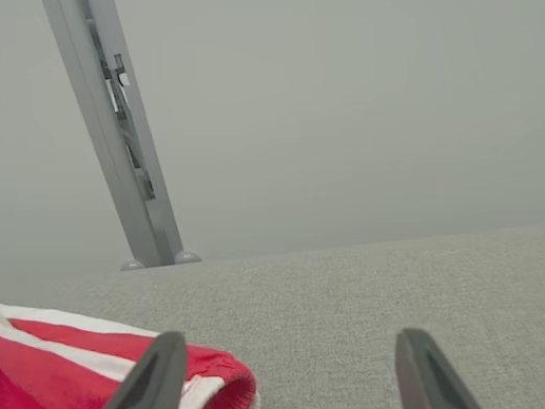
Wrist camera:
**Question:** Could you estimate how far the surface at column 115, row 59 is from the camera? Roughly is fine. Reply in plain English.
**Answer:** The distance between the lens and the surface at column 115, row 59 is 66cm.

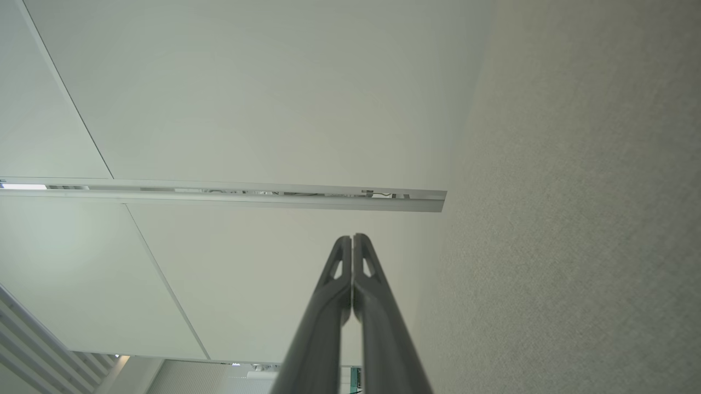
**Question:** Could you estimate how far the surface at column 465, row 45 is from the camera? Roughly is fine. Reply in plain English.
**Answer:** The distance between the lens and the surface at column 465, row 45 is 49cm.

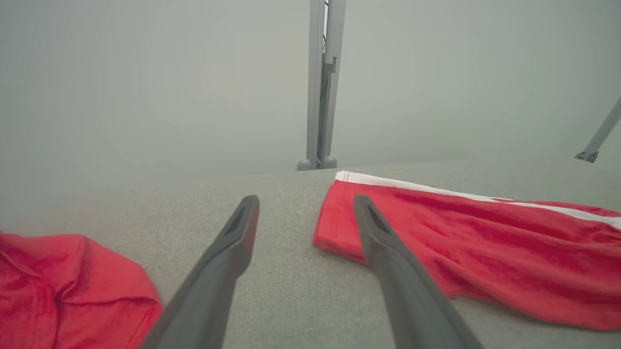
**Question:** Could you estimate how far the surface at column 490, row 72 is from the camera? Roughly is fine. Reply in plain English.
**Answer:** The distance between the lens and the surface at column 490, row 72 is 62cm.

